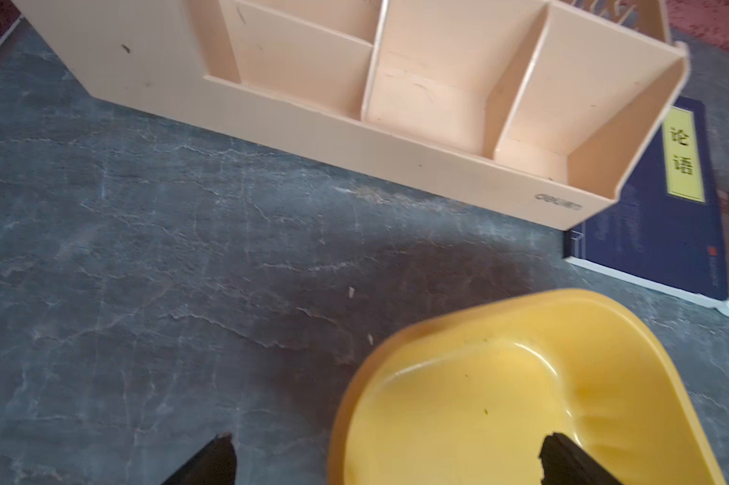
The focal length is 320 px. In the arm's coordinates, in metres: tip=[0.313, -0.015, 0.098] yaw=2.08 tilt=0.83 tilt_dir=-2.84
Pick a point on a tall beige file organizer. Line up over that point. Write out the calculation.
Tall beige file organizer: pixel (428, 87)
Going straight down, the gripper lands at: (354, 423)
Error right in the image ≈ 0.038 m
Error up in the image ≈ 0.193 m
Image right, in the arm's axes = (cos(yaw), sin(yaw)) = (cos(2.08), sin(2.08)) = (-0.487, 0.873)
Image up, in the arm's axes = (-sin(yaw), cos(yaw)) = (-0.873, -0.487)
Move = error right · image right + error up · image up = 0.038 · (-0.487, 0.873) + 0.193 · (-0.873, -0.487) = (-0.187, -0.061) m
Target = tip + move = (0.313, -0.015) + (-0.187, -0.061) = (0.126, -0.076) m
Distance to move = √((-0.187)² + (-0.061)²) = 0.197 m
Already lined up (within 0.02 m)? 0.197 ≥ 0.02, so no
